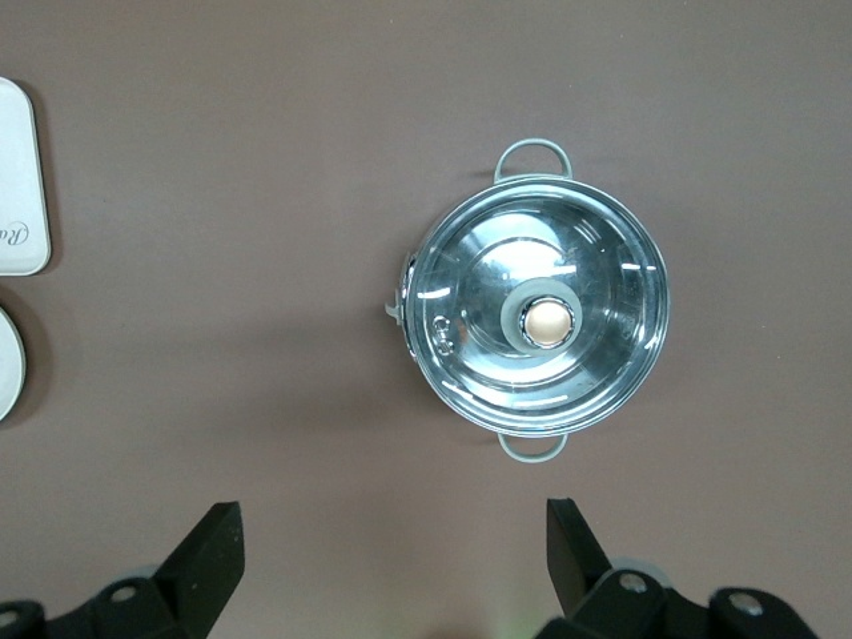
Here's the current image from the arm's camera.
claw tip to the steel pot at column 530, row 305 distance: 28.9 cm.
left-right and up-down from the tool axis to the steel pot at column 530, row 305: Right: 9.7 cm and up: 4.2 cm.
